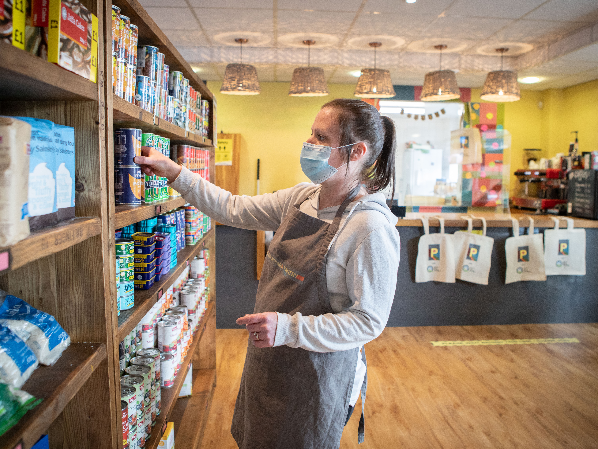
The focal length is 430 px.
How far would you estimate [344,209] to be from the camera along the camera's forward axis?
4.55 ft

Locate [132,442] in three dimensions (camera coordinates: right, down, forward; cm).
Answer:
(-53, 69, 136)

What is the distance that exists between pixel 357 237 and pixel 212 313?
189cm

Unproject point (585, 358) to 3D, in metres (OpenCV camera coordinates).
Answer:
(2.23, 1.05, 3.42)

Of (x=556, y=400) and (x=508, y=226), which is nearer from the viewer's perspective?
(x=556, y=400)

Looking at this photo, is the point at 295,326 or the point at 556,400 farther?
the point at 556,400

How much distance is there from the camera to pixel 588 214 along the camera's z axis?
4.33 metres

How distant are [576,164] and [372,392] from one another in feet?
13.8

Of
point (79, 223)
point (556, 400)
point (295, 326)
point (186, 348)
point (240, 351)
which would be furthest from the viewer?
point (240, 351)

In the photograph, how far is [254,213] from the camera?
1.73 metres

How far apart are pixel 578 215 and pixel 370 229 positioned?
421 centimetres

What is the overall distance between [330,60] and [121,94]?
4665 mm

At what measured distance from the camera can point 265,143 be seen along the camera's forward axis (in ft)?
22.2

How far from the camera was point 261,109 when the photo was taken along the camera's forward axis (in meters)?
6.72

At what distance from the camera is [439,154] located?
6547 millimetres

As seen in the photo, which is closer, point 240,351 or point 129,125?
point 129,125

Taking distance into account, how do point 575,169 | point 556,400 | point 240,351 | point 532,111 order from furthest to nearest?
point 532,111 → point 575,169 → point 240,351 → point 556,400

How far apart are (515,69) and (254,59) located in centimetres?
335

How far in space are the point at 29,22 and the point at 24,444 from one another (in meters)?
0.72

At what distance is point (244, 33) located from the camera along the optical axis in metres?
4.80

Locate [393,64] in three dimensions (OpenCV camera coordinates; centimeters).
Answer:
(123, -208, 566)

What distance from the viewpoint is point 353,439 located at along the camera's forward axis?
238cm

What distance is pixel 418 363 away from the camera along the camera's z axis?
3.29m
